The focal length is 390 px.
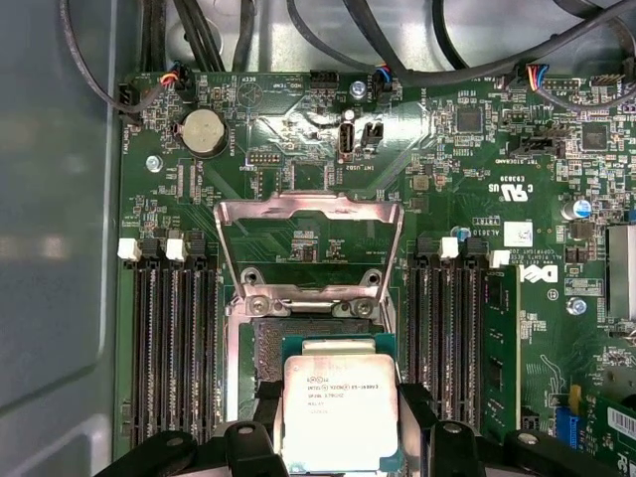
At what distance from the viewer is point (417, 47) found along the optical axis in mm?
197

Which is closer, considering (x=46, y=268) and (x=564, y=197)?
(x=46, y=268)

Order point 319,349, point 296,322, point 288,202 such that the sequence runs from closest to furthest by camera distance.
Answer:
point 288,202, point 319,349, point 296,322

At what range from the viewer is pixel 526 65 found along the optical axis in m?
0.165

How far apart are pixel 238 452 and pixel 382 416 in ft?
0.218

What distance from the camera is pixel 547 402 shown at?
177 mm

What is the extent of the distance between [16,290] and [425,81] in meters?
0.175

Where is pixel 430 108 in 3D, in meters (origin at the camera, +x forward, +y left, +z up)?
(0.182, -0.053, 0.063)

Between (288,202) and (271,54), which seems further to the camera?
(271,54)

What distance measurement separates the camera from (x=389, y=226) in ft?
0.588

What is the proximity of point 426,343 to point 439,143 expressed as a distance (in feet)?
0.301

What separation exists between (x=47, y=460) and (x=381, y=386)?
0.125 m

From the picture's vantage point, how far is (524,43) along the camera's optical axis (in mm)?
197

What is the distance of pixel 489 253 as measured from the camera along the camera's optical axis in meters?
0.180

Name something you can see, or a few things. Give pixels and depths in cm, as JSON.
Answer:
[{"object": "module", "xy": [497, 337], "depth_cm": 16.0}, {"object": "cpu cover", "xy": [308, 206], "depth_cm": 12.8}]

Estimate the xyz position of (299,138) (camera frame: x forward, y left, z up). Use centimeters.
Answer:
(18.2, 0.8, 4.9)

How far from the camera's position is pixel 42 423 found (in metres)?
0.138

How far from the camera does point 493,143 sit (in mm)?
181
